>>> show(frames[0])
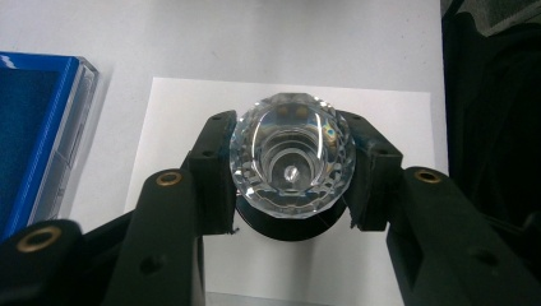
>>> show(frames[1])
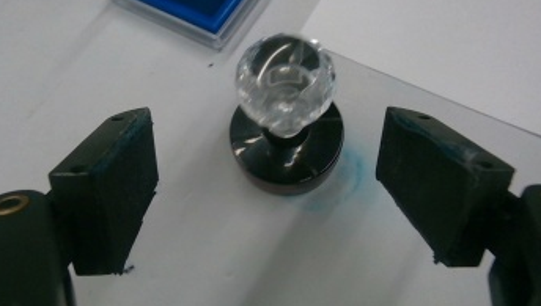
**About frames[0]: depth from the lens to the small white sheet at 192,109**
From the lens, the small white sheet at 192,109 is about 14.7cm away.

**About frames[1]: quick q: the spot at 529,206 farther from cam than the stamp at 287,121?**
No

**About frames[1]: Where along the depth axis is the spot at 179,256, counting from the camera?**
The estimated depth of the spot at 179,256 from the camera is 16.1cm.

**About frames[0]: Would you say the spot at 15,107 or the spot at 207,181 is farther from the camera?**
Of the two, the spot at 15,107 and the spot at 207,181, the farther is the spot at 15,107.

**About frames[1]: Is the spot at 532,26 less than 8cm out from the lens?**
No

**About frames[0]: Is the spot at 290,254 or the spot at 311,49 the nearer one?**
Measured from the camera, the closer of the spot at 290,254 and the spot at 311,49 is the spot at 290,254.

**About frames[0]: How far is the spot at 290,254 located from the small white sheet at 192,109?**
The vector from the spot at 290,254 to the small white sheet at 192,109 has a length of 8.9cm.

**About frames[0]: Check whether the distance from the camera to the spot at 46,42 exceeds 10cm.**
Yes

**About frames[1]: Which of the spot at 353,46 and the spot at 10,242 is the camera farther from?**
Between the spot at 353,46 and the spot at 10,242, the object deeper in the scene is the spot at 353,46.

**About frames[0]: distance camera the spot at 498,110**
The depth of the spot at 498,110 is 17.9cm.

